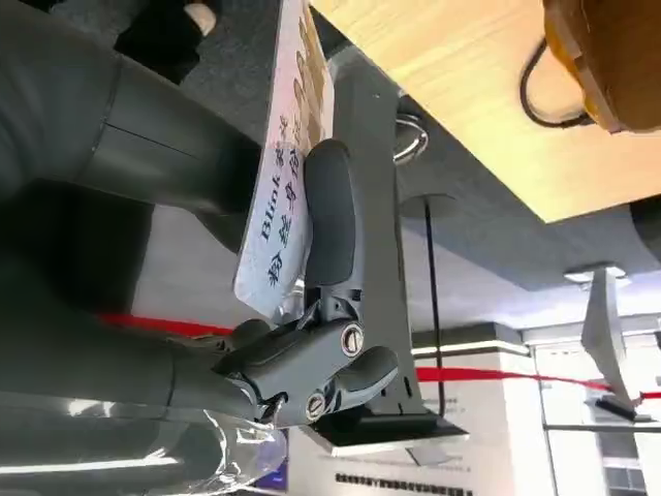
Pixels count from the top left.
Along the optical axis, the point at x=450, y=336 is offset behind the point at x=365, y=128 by 397.8 centimetres.
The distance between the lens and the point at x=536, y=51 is 31.3 centimetres.
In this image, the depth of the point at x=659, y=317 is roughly 460.9 centimetres.
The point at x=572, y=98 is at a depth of 36.0 centimetres.
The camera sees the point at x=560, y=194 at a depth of 51.3 centimetres.
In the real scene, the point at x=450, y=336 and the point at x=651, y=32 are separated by 540.3 centimetres, point to point.
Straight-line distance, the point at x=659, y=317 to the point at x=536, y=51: 539.4 centimetres.
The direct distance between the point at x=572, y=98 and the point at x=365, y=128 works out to 98.7 centimetres.
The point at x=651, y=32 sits 16.4 centimetres from the camera.
